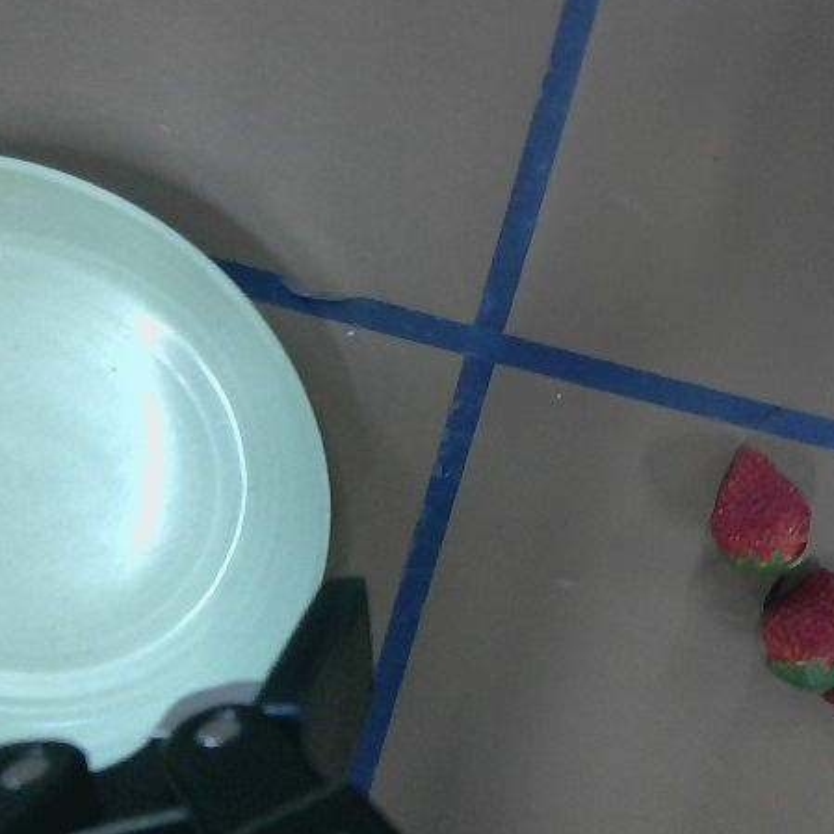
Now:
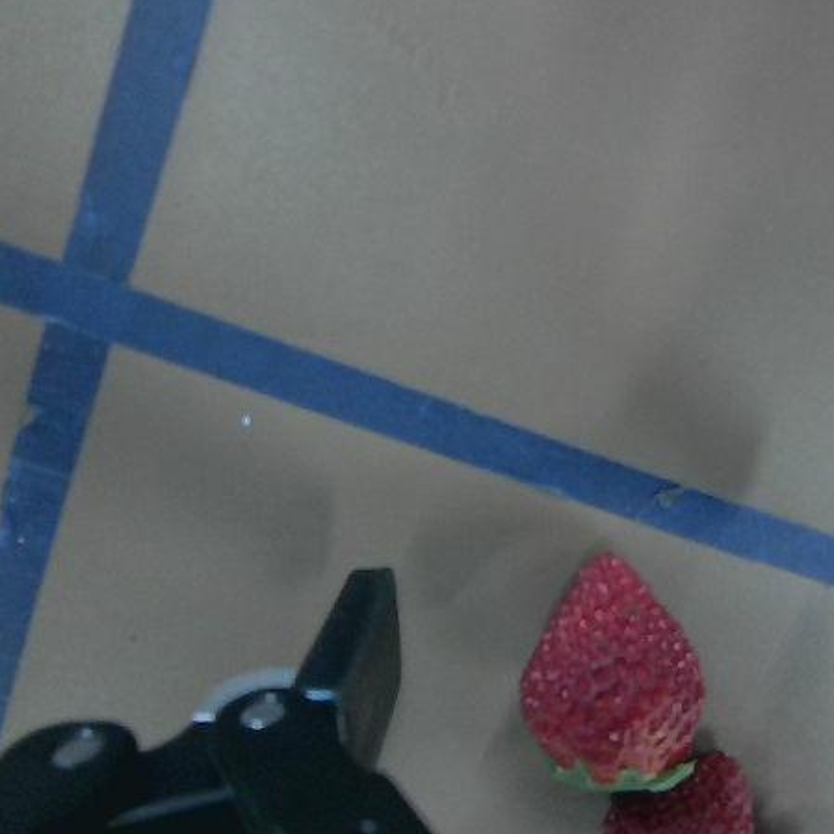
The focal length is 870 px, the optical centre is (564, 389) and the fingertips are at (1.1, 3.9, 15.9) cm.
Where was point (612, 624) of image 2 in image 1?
[757, 479]
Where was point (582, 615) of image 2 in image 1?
[740, 478]
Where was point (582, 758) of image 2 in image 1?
[751, 547]
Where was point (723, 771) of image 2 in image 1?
[827, 576]
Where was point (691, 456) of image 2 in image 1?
[787, 391]
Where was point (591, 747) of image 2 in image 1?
[756, 540]
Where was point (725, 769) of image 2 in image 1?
[828, 575]
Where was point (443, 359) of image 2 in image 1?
[654, 352]
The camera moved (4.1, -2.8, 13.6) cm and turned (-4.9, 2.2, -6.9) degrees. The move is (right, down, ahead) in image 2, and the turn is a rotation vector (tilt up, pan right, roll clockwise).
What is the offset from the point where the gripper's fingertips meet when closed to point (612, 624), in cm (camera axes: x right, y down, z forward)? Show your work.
In image 1: (757, 479)
Lens distortion: small
Corrected for the turn = (757, 479) rotated by (4.9, -2.2, 6.9) degrees = (714, 424)
Parallax in y = 424 − 624 = -200 px
Pixels from centre = 424 − 389 = 35 px
Depth = (focal length × move down − pixels from centre × move ahead) ÷ parallax = (870 × (-2.8) − 35 × 13.6) ÷ (-200) = (-2436 − 476) ÷ (-200) = -2912 ÷ (-200) = 14.6 cm
Right of the camera = (x − centre x) × depth ÷ focal length = (612 − 564) × 14.6 ÷ 870 = 0.8 cm
Down from the camera = (y − centre y) × depth ÷ focal length = (624 − 389) × 14.6 ÷ 870 = 3.9 cm
Offset = (right, down, depth) − fingertips = (0.8, 3.9, 14.6) − (1.1, 3.9, 15.9) = (-0.3, 0.0, -1.3) cm
Between the fingers? yes
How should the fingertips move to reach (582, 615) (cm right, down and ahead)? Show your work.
In image 1: (740, 478)
Lens distortion: small
Corrected for the turn = (740, 478) rotated by (4.9, -2.2, 6.9) degrees = (697, 421)
Parallax in y = 421 − 615 = -194 px
Pixels from centre = 421 − 389 = 32 px
Depth = (focal length × move down − pixels from centre × move ahead) ÷ parallax = (870 × (-2.8) − 32 × 13.6) ÷ (-194) = (-2436 − 435.2) ÷ (-194) = -2871.2 ÷ (-194) = 14.8 cm
Right of the camera = (x − centre x) × depth ÷ focal length = (582 − 564) × 14.8 ÷ 870 = 0.3 cm
Down from the camera = (y − centre y) × depth ÷ focal length = (615 − 389) × 14.8 ÷ 870 = 3.8 cm
Offset = (right, down, depth) − fingertips = (0.3, 3.8, 14.8) − (1.1, 3.9, 15.9) = (-0.8, -0.1, -1.1) cm
Between the fingers? yes
